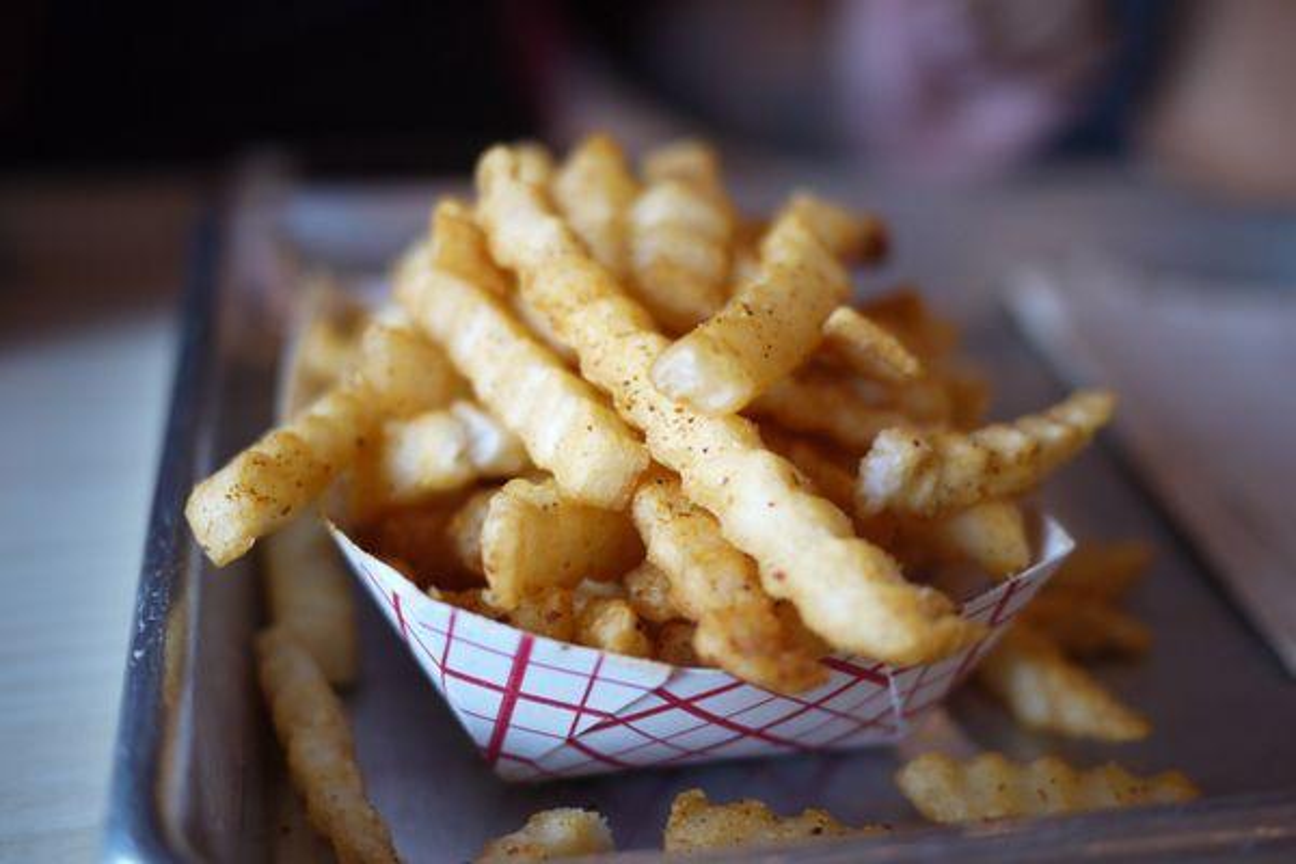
How far are the red and white checkered tray @ [662, 700] and the pile of fries @ [659, 428] from each other in mm?
Answer:
45mm
Where along the depth axis is the crinkle cut fry @ [716, 446], counting from the camera in mm?
Answer:
317mm
Estimate the distance from the camera to the pile of fries. Measure in mm.
Answer:
323mm
How far does the camera sit from the red and white checkered tray @ [662, 700] in mm?
Answer:
331mm
What's the camera's distance to the spot at [1037, 446] in mm?
Answer:
346mm
